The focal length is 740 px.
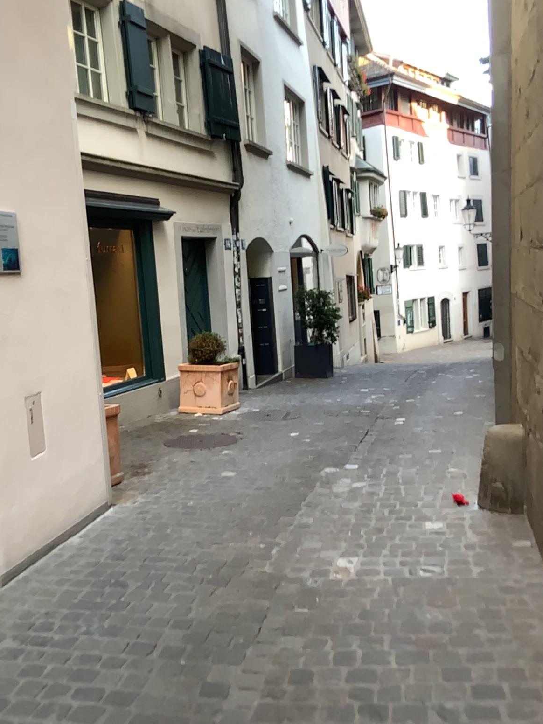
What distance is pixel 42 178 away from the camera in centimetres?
387

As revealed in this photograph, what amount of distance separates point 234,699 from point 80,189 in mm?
2965

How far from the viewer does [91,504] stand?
14.6 ft

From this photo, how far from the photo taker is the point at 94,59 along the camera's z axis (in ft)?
15.5

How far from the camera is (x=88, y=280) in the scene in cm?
443

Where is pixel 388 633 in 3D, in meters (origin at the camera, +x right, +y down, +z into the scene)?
(0.44, 1.02, 2.82)

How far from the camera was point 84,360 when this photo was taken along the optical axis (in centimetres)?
439

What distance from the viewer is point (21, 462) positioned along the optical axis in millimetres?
3647

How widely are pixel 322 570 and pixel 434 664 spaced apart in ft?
3.28

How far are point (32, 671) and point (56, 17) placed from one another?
332 centimetres

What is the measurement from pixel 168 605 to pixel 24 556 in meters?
0.92

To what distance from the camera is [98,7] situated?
478 centimetres

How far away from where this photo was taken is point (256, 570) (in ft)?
11.6

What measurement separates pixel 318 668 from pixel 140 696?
2.00 ft

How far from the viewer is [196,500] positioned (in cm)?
468

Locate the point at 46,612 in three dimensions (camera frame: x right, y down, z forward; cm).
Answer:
(-93, 103, 312)

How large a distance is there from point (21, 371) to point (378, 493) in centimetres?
230

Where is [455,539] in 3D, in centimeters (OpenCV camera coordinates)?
(93, 90, 378)
